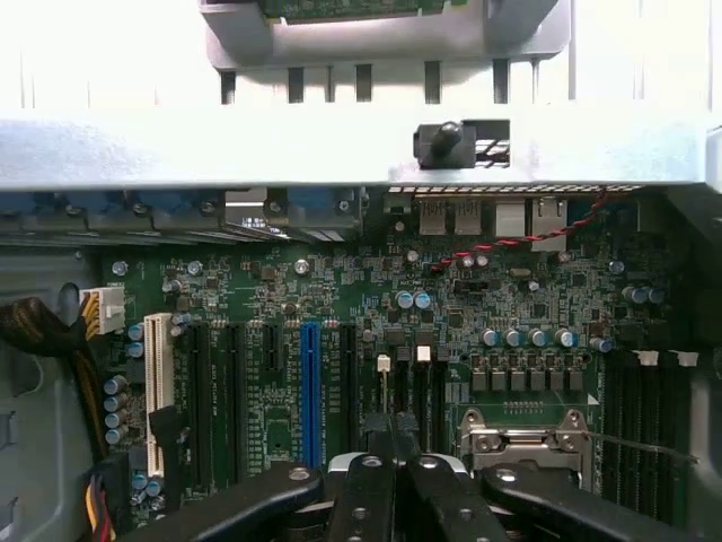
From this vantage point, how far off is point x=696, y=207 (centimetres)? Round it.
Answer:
approximately 18 centimetres
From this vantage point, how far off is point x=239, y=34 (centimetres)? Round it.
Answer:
approximately 24 centimetres
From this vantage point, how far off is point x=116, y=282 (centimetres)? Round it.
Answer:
approximately 24 centimetres
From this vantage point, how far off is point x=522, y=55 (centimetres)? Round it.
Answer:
approximately 25 centimetres
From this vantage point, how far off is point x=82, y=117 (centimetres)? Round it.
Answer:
approximately 9 centimetres
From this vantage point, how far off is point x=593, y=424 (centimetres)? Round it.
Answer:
approximately 24 centimetres
